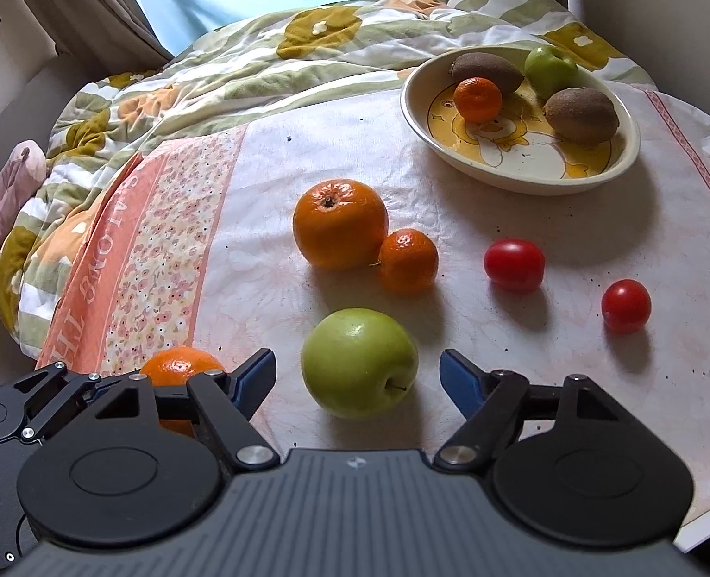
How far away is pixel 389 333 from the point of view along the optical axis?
0.505 ft

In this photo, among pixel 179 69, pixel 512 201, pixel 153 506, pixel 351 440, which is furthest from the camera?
pixel 179 69

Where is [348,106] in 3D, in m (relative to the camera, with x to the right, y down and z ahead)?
(-0.006, -0.180, 0.310)

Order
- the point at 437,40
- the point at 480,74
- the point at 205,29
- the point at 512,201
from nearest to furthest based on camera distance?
the point at 512,201 < the point at 480,74 < the point at 437,40 < the point at 205,29

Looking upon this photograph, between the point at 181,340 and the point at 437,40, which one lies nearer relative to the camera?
the point at 181,340

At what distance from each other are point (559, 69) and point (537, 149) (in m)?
0.08

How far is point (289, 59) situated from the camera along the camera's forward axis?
757mm

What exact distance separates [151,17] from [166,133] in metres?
0.93

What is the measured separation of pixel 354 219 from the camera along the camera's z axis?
0.19m

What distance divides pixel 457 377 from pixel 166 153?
1.357 ft

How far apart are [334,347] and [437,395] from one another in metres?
0.07

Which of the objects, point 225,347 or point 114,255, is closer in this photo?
point 225,347

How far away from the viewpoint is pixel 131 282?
0.27 meters

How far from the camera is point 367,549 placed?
0.122 ft

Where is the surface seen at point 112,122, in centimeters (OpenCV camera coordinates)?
(-76.5, -51.1, 79.1)

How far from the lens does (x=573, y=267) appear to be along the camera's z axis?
186 mm

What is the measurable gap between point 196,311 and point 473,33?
32.01 inches

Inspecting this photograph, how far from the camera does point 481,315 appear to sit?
7.43 inches

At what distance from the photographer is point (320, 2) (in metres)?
1.05

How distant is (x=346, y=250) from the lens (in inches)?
7.80

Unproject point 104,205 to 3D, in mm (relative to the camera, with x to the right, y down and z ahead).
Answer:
(-292, -93, 316)

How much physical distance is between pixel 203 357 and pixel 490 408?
14.1cm

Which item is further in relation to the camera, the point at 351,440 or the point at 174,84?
the point at 174,84
